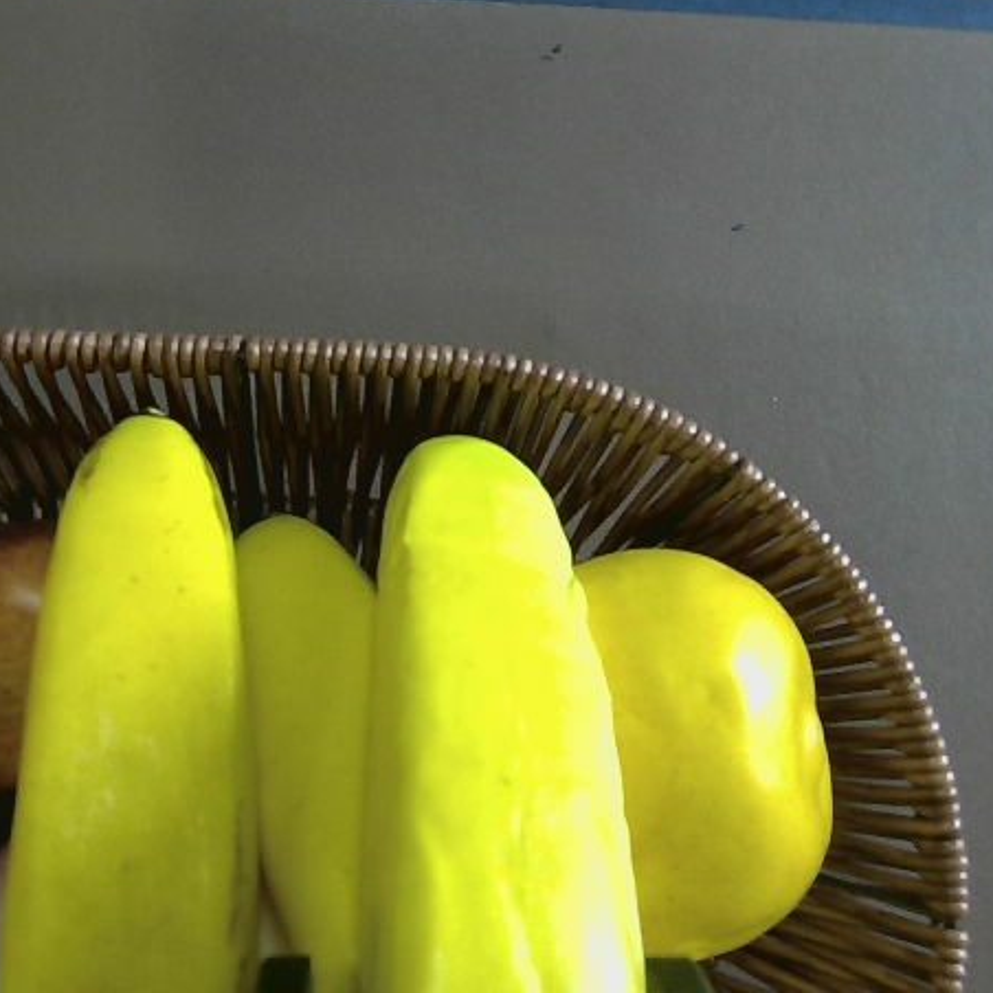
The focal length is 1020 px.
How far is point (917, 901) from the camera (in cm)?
21.4
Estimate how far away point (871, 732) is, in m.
0.217
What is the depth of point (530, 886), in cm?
12.7
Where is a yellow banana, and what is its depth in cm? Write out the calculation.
Pixel: (132, 855)
Edge pixels: (27, 704), (244, 704)
Span in pixels = 244 - 27 = 217 px
Physical span ≈ 3.5 cm
Depth = focal length * physical span / span in pixels = 1020 * 3.5 / 217 = 16.5 cm
